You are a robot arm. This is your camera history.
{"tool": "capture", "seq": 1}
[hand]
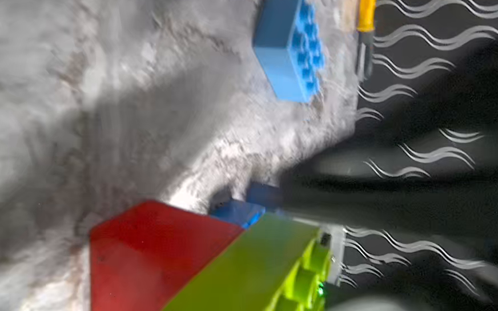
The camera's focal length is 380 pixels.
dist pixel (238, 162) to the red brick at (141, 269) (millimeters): 120
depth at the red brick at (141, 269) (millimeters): 105
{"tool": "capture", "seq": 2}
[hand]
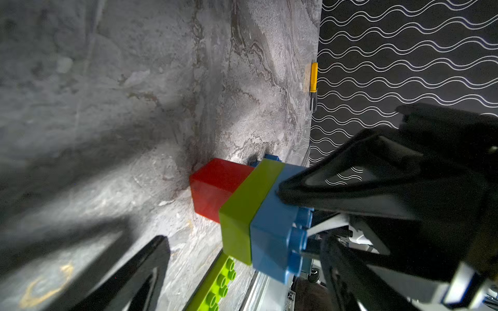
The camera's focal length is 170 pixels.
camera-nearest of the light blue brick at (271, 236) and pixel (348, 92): light blue brick at (271, 236)
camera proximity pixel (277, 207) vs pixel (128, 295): pixel (128, 295)
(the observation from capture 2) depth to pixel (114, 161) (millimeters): 81
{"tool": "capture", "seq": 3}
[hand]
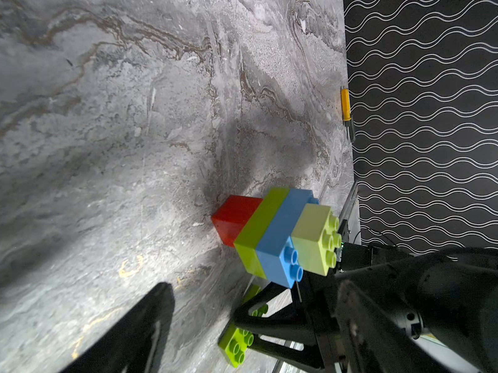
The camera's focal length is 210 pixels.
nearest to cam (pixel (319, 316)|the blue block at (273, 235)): blue block at (273, 235)
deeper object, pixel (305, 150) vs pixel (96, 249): pixel (305, 150)
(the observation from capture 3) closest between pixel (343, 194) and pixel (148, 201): pixel (148, 201)
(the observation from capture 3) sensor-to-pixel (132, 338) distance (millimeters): 71
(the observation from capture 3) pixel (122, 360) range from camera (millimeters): 66
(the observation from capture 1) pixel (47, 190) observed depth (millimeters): 91
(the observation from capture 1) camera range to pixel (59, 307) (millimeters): 101
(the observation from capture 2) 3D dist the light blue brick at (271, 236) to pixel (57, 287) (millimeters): 91
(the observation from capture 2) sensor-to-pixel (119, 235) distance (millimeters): 88
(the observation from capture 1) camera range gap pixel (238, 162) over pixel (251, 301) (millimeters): 130
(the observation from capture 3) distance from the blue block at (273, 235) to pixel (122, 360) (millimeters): 99
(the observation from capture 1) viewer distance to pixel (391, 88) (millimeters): 671
